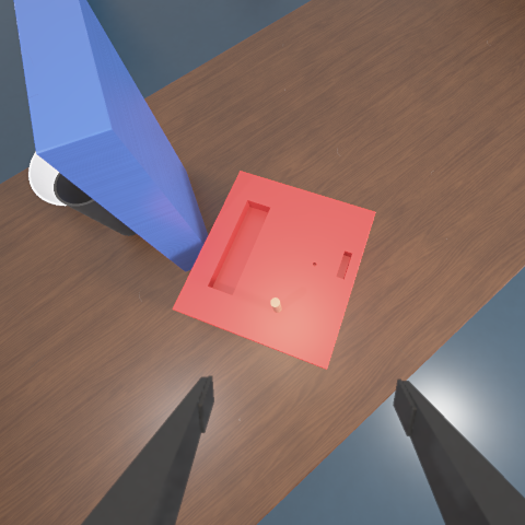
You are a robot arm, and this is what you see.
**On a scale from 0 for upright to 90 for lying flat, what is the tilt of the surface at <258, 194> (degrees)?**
approximately 90 deg

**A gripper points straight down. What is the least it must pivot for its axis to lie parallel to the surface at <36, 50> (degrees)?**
approximately 90 deg

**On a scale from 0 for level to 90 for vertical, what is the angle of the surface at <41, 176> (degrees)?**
approximately 57 deg

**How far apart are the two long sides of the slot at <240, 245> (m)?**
approximately 0.031 meters

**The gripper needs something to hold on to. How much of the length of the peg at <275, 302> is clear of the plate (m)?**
approximately 0.038 meters

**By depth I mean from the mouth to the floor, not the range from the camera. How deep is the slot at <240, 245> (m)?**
approximately 0.017 meters

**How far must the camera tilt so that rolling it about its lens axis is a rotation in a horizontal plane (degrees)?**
approximately 19 deg

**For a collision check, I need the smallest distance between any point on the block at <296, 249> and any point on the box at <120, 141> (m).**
approximately 0.006 meters

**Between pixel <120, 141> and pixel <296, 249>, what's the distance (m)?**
approximately 0.206 meters

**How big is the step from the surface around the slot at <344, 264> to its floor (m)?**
approximately 0.014 meters

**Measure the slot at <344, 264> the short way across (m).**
approximately 0.010 meters

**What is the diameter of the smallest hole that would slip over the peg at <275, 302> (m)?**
approximately 0.010 meters

